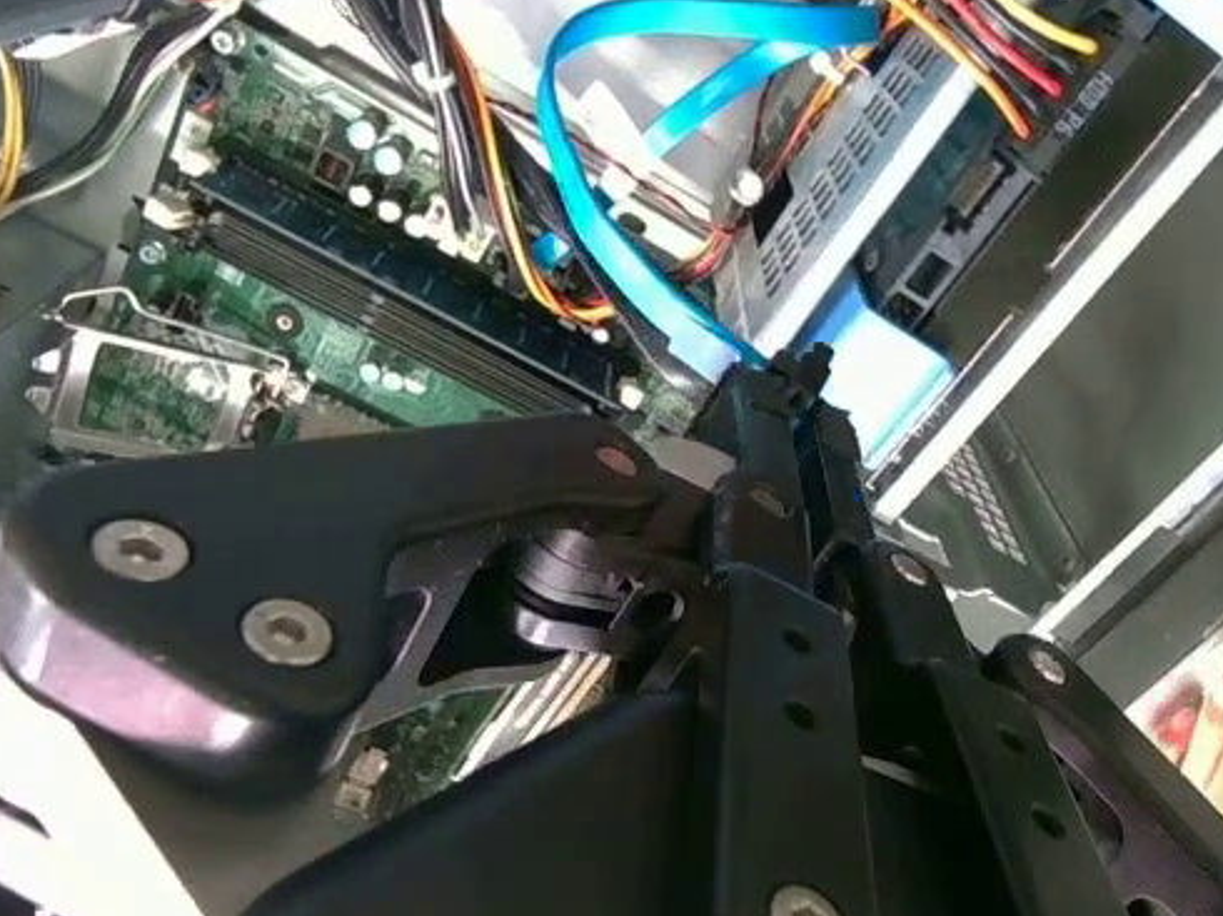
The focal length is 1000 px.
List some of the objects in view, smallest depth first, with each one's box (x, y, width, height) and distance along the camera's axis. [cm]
1. black RAM module: [187, 160, 447, 254]; 28.8 cm
2. green computer motherboard: [60, 27, 636, 789]; 33.0 cm

